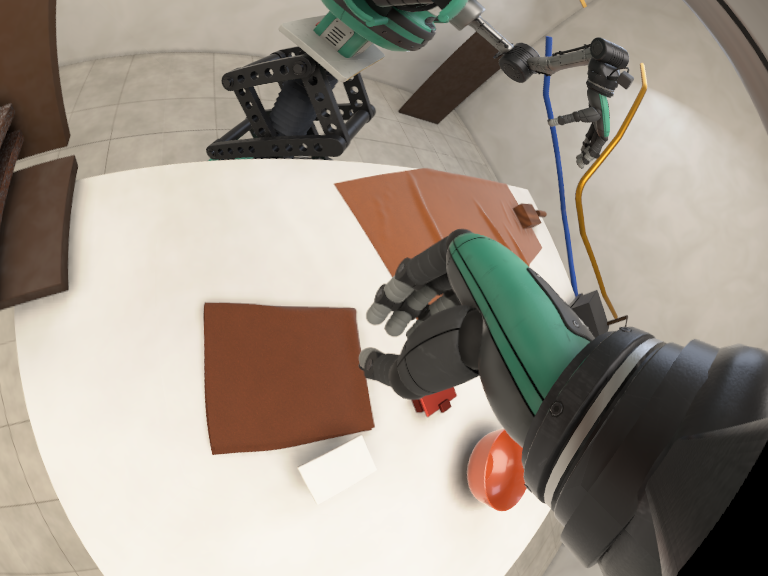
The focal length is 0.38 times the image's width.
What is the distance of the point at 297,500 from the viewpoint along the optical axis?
12.51 inches

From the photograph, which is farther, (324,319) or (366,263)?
(366,263)

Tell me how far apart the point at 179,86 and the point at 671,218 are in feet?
12.614

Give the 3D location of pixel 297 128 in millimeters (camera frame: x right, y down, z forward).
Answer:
(-233, -430, 682)

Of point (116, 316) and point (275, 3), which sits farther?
point (275, 3)

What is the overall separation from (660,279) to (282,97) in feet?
10.086

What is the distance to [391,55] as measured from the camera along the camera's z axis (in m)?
2.021

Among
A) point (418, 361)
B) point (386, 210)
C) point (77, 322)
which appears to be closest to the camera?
point (418, 361)

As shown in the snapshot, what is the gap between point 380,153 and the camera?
6.204 ft

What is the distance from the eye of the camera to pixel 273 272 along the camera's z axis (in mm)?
421

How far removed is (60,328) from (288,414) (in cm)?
34.8

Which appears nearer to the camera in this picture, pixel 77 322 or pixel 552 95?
pixel 77 322

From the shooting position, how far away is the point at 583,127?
2.066 m

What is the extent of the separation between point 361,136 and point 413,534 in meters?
2.099

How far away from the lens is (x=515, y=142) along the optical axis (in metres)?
2.670

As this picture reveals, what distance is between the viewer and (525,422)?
0.067m

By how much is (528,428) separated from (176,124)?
1757 millimetres

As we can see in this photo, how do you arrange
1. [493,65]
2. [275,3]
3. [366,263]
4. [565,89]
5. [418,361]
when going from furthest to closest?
[565,89] > [493,65] > [275,3] > [366,263] > [418,361]

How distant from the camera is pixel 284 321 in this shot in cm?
40.0

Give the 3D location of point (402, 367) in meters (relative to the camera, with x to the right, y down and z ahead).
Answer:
(0.008, 0.033, 0.120)

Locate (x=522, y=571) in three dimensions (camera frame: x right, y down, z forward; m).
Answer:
(1.100, 2.251, 1.332)

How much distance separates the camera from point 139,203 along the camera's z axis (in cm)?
31.8

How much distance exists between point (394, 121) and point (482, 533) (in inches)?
101.90
